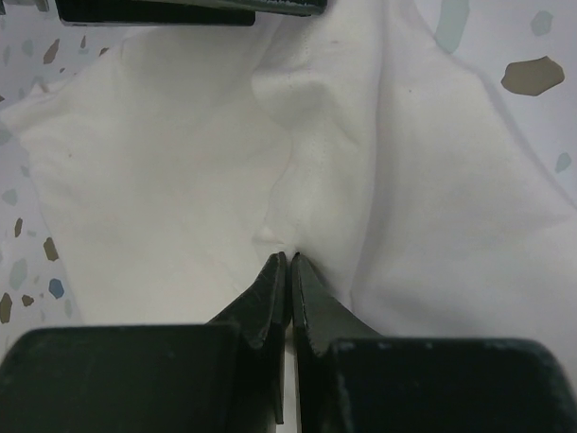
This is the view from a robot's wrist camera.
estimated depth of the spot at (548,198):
12.5 cm
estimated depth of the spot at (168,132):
19.6 cm
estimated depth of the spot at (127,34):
22.9 cm
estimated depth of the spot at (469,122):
13.2 cm
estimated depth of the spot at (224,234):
17.6 cm
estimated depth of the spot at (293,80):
14.1 cm
